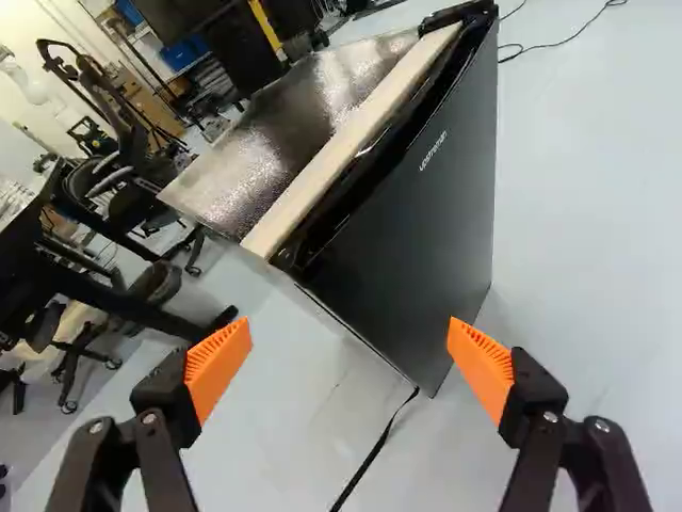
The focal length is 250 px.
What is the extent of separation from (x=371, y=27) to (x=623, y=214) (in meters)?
3.894

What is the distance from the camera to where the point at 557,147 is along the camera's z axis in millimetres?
1149

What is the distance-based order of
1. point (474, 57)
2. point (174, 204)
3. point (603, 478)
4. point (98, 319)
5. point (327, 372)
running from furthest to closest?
point (98, 319)
point (327, 372)
point (174, 204)
point (474, 57)
point (603, 478)

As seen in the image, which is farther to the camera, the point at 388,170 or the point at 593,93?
the point at 593,93

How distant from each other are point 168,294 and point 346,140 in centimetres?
116.5

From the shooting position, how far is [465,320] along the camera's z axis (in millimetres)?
760

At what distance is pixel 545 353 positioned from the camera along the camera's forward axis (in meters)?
0.751

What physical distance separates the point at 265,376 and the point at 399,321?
88.6cm

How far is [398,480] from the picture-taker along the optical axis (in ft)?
2.364

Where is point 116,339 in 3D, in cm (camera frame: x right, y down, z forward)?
(-158.6, 49.5, 168.4)

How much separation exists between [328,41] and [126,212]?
393.3cm

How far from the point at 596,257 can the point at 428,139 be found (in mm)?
929

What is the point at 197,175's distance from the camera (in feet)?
1.319

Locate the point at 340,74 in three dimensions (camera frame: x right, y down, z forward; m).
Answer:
(-0.018, -0.311, 0.407)

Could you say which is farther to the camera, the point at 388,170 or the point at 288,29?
the point at 288,29

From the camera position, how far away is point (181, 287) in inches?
46.19

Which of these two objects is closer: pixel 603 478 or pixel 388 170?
pixel 603 478

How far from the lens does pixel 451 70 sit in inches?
12.23

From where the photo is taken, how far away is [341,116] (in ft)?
1.057

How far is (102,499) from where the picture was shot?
0.083m

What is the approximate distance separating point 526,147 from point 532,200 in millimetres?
354

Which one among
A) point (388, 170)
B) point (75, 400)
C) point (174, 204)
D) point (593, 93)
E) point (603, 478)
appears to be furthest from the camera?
point (75, 400)

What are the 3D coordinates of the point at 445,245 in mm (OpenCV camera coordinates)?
(167, -36, 448)
